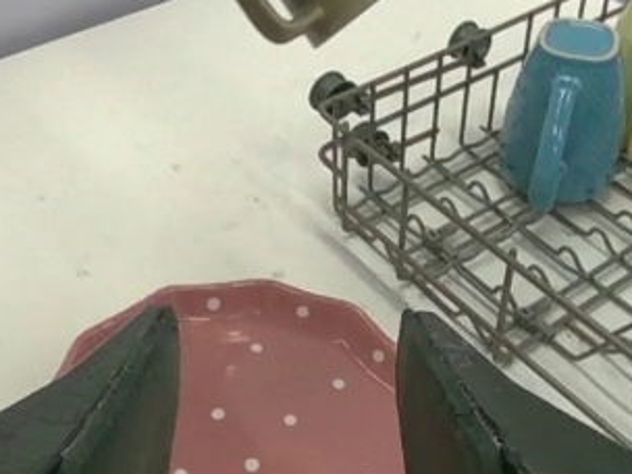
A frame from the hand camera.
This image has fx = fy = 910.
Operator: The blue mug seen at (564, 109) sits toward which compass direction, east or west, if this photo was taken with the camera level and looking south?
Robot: west
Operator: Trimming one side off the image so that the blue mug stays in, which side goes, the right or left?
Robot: left
